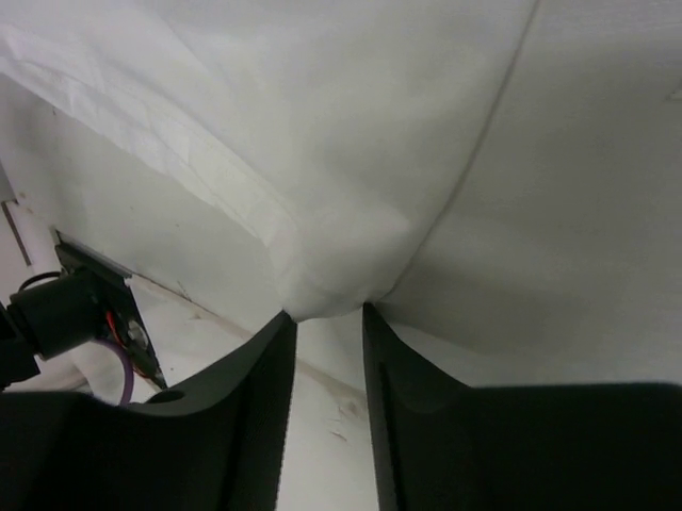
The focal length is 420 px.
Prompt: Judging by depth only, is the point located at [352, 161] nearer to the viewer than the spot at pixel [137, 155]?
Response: yes

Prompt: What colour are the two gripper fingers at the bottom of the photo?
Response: Black

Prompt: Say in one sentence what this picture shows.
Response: A dark gripper is pinching a piece of white fabric over a pale surface, with a black device and some wires at the left.

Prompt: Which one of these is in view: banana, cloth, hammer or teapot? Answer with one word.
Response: Cloth

